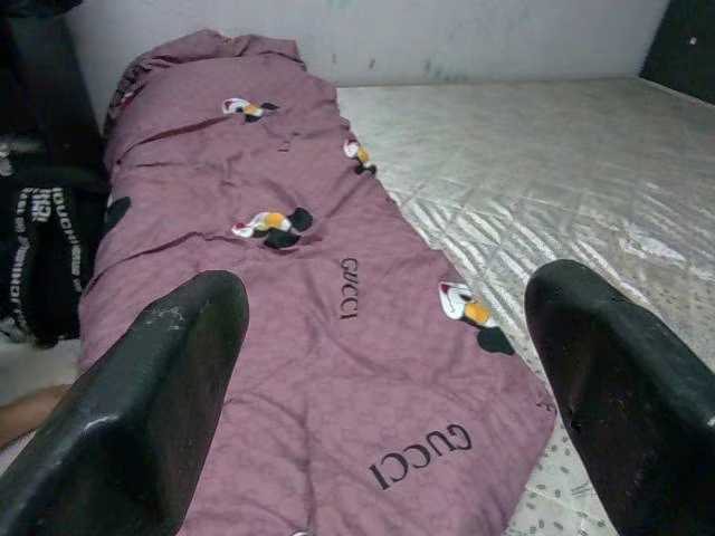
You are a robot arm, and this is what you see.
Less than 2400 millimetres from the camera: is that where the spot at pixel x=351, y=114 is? yes
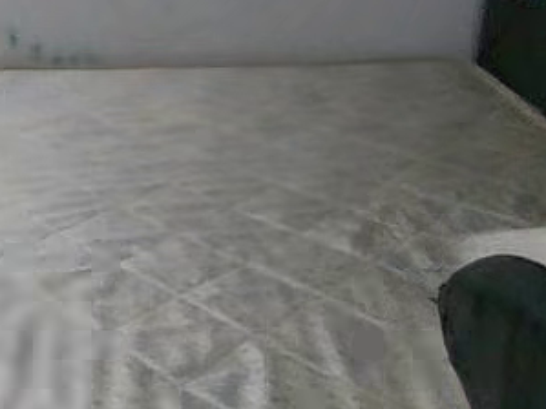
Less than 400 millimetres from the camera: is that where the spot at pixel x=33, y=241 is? no
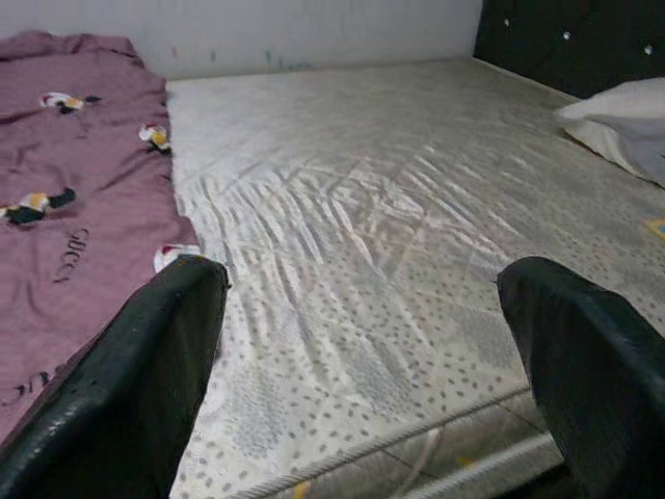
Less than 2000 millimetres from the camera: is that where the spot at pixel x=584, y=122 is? yes
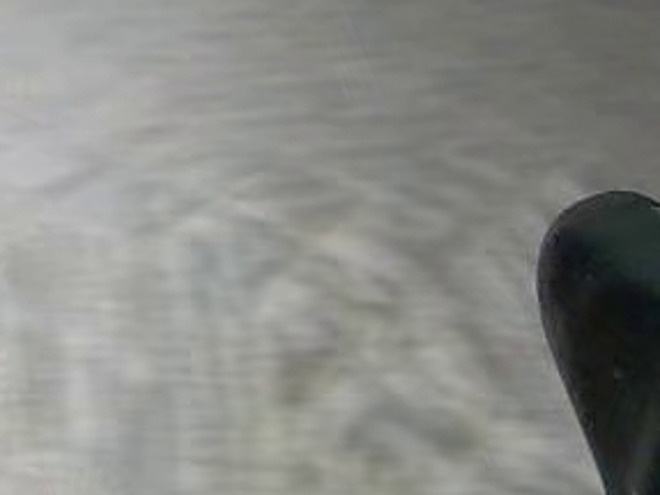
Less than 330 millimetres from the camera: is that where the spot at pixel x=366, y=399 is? no
